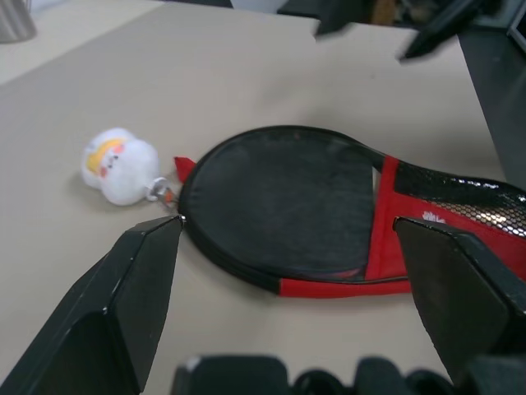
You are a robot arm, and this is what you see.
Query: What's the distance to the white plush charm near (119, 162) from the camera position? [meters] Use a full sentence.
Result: From where the picture was taken, the white plush charm near (119, 162) is about 0.258 m away.
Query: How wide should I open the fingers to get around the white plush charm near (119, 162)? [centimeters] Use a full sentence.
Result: For the white plush charm near (119, 162), the width is 6.1 cm.
